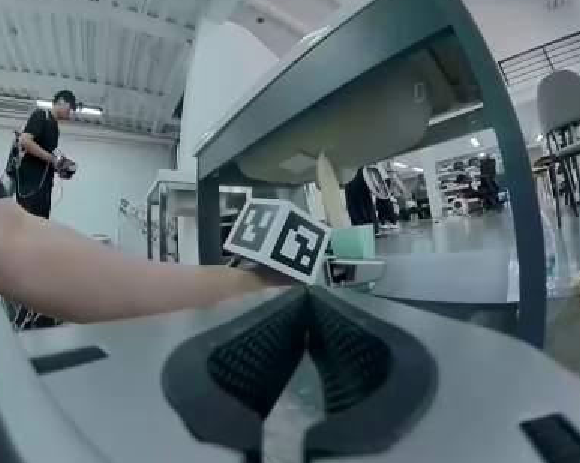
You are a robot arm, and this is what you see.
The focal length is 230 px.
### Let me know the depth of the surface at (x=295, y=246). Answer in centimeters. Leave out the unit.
22.5

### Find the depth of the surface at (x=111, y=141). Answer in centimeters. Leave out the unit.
363.1

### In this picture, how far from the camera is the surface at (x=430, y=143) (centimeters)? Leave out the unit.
44.6

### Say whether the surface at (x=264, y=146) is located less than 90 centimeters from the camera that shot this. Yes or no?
yes

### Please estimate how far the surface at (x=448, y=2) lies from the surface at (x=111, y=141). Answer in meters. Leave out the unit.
5.292

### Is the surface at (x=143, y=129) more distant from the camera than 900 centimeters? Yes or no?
no

